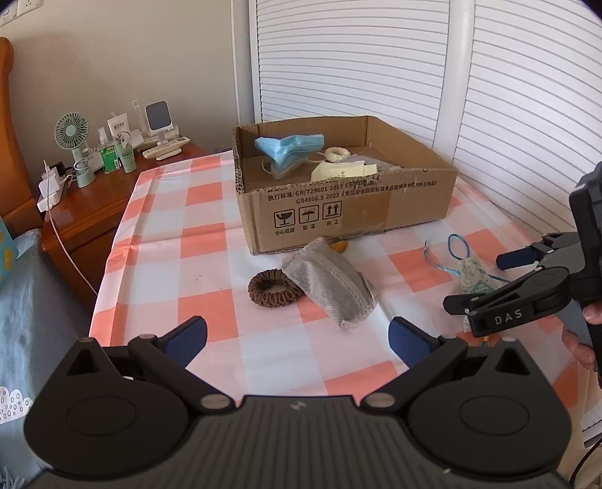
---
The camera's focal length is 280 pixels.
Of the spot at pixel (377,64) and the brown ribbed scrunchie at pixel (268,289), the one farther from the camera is the spot at pixel (377,64).
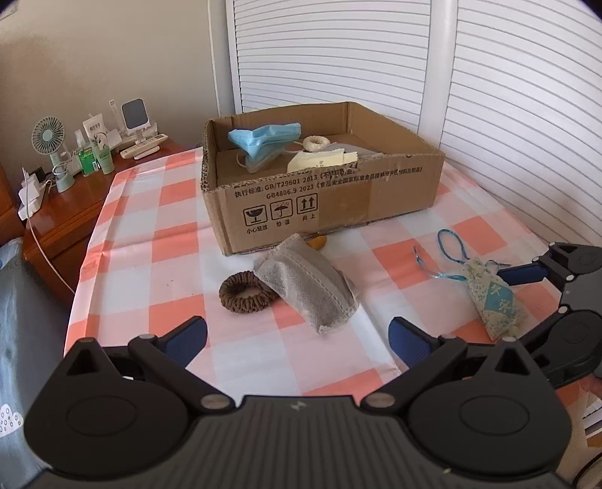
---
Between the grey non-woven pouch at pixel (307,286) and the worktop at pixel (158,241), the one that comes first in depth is the grey non-woven pouch.
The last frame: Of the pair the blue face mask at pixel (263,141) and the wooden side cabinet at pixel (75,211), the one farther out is the wooden side cabinet.
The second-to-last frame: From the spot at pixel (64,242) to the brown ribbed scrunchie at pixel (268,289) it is 0.522 m.
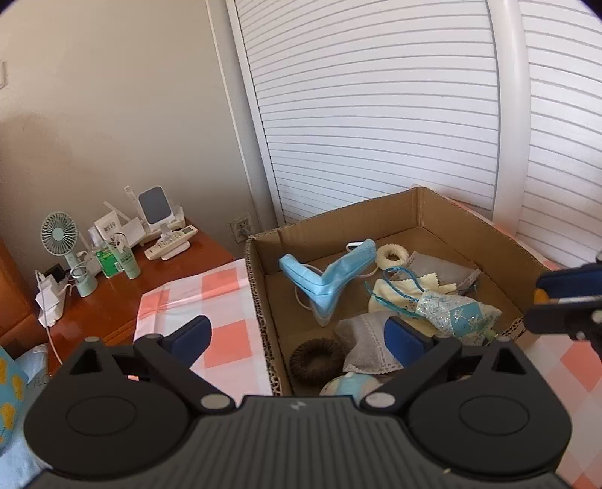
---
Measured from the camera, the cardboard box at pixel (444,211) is 0.328 m away.
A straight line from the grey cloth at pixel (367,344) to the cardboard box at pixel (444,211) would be 0.225 m long.
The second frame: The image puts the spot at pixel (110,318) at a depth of 0.219 m.
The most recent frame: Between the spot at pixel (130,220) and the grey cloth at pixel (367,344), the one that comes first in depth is the grey cloth at pixel (367,344).
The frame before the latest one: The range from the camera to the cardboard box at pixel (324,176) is 0.241 m.
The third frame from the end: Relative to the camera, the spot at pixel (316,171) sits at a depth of 0.385 m.
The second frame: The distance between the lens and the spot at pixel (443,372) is 0.070 m.
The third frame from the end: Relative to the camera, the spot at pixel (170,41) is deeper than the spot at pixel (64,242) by 0.223 m.
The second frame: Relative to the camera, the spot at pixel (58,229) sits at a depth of 0.431 m.
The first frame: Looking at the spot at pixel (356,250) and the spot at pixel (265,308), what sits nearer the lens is the spot at pixel (265,308).
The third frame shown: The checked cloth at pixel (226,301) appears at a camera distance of 0.357 m.
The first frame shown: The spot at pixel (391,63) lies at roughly 0.511 m from the camera.
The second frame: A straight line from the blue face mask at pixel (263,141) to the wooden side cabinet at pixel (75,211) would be 0.462 m long.
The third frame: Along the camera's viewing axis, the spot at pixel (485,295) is 0.251 m out.
